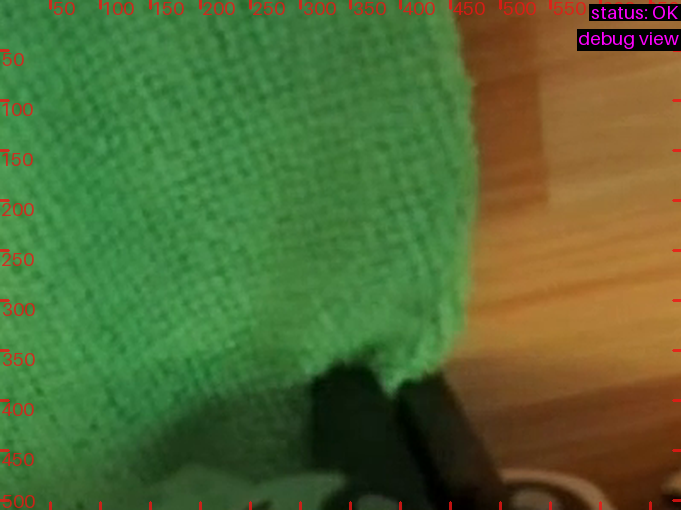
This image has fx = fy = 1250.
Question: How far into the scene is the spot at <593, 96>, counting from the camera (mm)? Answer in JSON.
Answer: {"value_mm": 162}

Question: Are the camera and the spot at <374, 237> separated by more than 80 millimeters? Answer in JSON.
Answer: {"value": true}

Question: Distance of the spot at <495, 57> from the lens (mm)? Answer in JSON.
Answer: {"value_mm": 158}

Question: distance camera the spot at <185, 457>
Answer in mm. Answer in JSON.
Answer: {"value_mm": 175}

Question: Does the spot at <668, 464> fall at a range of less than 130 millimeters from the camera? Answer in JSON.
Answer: {"value": false}

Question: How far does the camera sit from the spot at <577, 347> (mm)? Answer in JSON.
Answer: {"value_mm": 180}

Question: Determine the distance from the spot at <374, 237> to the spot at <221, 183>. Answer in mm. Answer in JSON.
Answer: {"value_mm": 21}

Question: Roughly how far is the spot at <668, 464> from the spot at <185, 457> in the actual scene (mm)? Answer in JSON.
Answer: {"value_mm": 72}

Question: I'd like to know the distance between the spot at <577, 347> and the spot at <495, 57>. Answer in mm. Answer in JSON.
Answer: {"value_mm": 45}

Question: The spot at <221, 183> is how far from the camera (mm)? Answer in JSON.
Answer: {"value_mm": 158}

